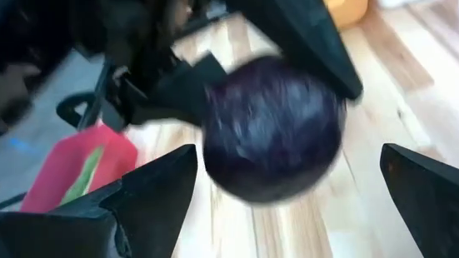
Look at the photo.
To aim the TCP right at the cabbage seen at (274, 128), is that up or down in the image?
up

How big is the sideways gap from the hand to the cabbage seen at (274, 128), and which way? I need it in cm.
0.7 to the left

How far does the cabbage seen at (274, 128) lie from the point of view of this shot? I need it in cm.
8.7

